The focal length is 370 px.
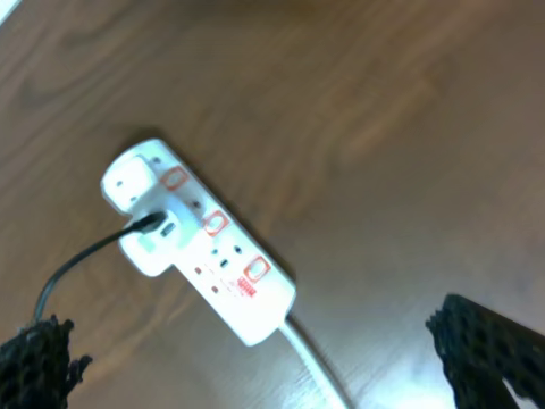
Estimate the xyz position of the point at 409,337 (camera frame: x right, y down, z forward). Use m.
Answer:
(0.118, 0.116, 0.332)

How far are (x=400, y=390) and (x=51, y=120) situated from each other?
420 millimetres

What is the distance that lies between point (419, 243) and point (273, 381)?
0.183 meters

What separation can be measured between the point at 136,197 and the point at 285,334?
0.605 feet

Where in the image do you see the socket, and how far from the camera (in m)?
(208,256), 0.320 m

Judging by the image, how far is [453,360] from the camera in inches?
3.23

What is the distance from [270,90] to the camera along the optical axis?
33.5 cm

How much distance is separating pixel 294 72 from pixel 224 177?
11.4 cm

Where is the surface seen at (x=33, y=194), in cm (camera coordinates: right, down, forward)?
(-24.9, -1.0, 36.1)

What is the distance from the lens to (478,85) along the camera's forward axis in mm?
318

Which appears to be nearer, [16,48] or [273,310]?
[273,310]

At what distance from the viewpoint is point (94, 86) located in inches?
13.73

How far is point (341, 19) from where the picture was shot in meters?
0.327

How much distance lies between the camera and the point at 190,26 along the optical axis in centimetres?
33.7

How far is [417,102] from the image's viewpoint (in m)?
0.324

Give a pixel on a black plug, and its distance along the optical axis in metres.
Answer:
(152, 220), 0.284 metres

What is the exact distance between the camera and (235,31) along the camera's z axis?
1.096ft

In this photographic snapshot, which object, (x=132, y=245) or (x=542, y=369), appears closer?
(x=542, y=369)
